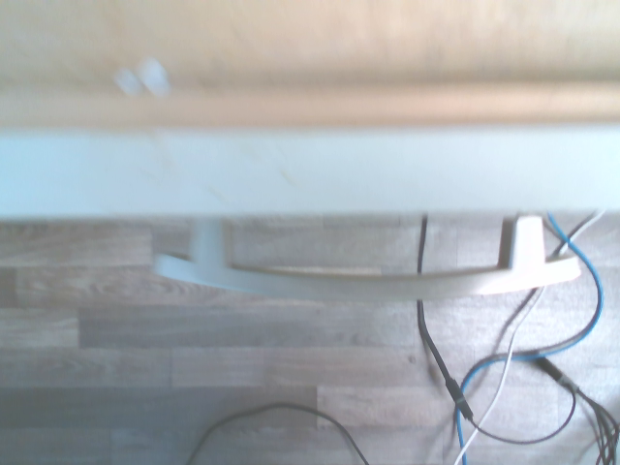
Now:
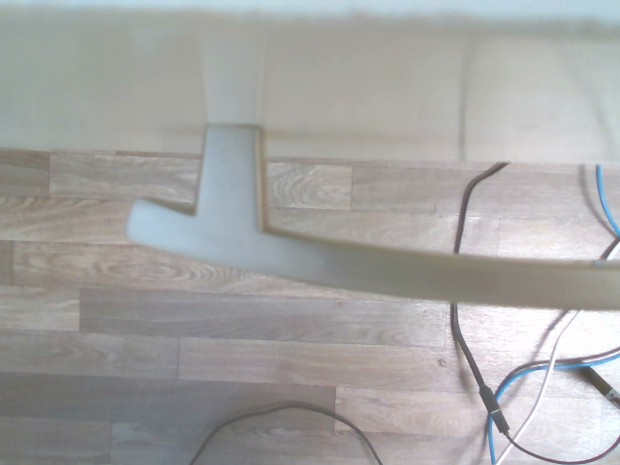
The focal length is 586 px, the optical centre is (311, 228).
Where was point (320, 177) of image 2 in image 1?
hidden
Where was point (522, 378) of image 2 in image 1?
[485, 370]
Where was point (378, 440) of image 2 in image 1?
[357, 432]
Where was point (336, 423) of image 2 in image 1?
[318, 419]
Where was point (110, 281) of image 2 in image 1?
[106, 299]
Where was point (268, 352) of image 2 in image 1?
[254, 357]
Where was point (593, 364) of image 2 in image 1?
[547, 355]
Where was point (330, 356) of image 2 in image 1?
[311, 358]
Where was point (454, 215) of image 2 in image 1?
[417, 227]
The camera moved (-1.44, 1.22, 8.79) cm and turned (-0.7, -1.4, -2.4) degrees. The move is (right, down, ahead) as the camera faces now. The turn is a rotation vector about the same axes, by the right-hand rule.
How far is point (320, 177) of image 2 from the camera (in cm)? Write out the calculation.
In image 1: hidden, so can't triangulate
Estimated depth: about 85.6 cm
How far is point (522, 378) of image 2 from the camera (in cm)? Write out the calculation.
In image 1: (485, 370)
Lens distortion: small
Without the rotation = (485, 370) rotated by (0.7, 1.4, 2.4) degrees = (494, 371)
Parallax in x = 494 - 522 = -28 px
Pixels from centre = 494 - 311 = 183 px
Depth = (focal length * move right - pixels from centre * move ahead) / parallax = (586 * (-1.44) - 183 * 8.79) / (-28) = (-843.84 - 1608.57) / (-28) = -2452.41 / (-28) = 87.6 cm
